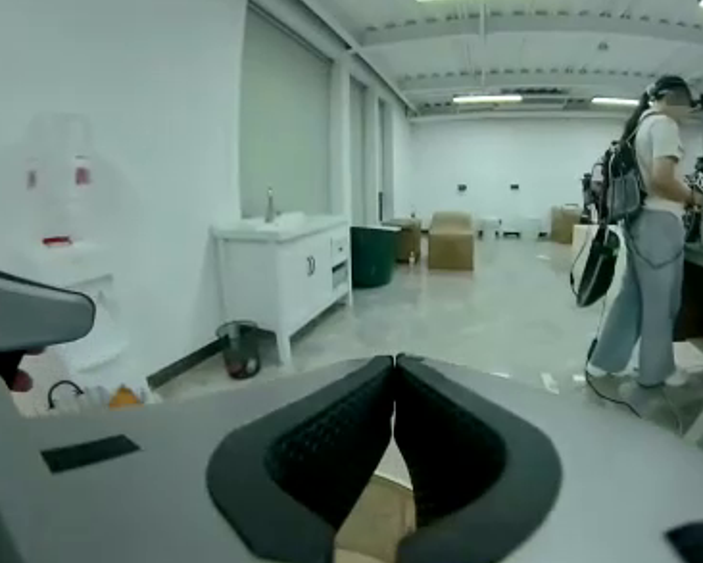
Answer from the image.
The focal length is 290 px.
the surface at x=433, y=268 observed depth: 11.7 ft
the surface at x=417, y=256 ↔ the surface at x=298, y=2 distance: 10.7 ft
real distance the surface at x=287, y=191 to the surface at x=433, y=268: 6.6 ft
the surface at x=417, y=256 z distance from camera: 12.8 ft
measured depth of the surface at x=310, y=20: 6.8 ft
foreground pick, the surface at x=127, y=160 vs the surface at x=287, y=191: the surface at x=127, y=160
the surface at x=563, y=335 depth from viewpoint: 5.7 ft
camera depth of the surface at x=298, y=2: 6.1 ft
